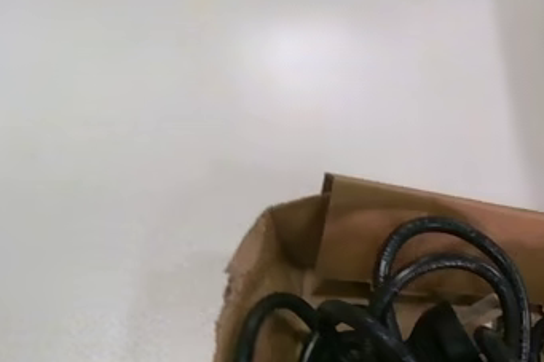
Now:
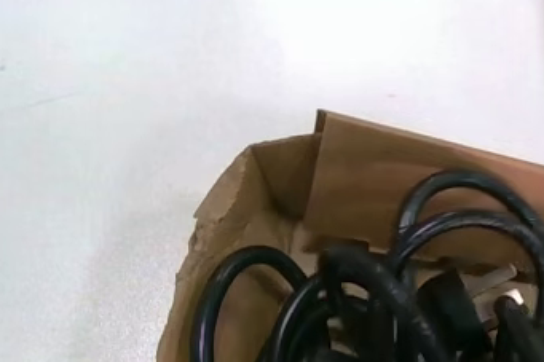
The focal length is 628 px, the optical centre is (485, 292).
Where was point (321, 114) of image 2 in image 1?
[328, 176]
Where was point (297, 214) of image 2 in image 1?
[307, 263]
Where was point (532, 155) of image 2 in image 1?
[503, 196]
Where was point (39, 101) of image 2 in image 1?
[66, 176]
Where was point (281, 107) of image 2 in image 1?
[281, 168]
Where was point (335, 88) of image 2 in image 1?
[327, 148]
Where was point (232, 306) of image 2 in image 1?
[261, 347]
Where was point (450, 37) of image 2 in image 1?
[424, 96]
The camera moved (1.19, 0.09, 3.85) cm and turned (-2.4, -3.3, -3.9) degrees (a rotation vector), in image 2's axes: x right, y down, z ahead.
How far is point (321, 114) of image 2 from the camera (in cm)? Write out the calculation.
In image 1: (328, 176)
Lens distortion: small
Without the rotation = (328, 176) rotated by (2.4, 3.3, 3.9) degrees = (374, 141)
Parallax in x = 374 - 321 = 53 px
Pixels from centre = 374 - 485 = -111 px
Depth = (focal length * move right - pixels from centre * move ahead) / parallax = (628 * 1.19 - (-111) * 3.85) / 53 = (747.32 - (-427.35)) / 53 = 1174.67 / 53 = 22.2 cm
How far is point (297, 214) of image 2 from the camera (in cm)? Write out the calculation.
In image 1: (307, 263)
Lens distortion: small
Without the rotation = (307, 263) rotated by (2.4, 3.3, 3.9) degrees = (348, 226)
Parallax in x = 348 - 297 = 51 px
Pixels from centre = 348 - 485 = -137 px
Depth = (focal length * move right - pixels from centre * move ahead) / parallax = (628 * 1.19 - (-137) * 3.85) / 51 = (747.32 - (-527.45)) / 51 = 1274.77 / 51 = 25.0 cm
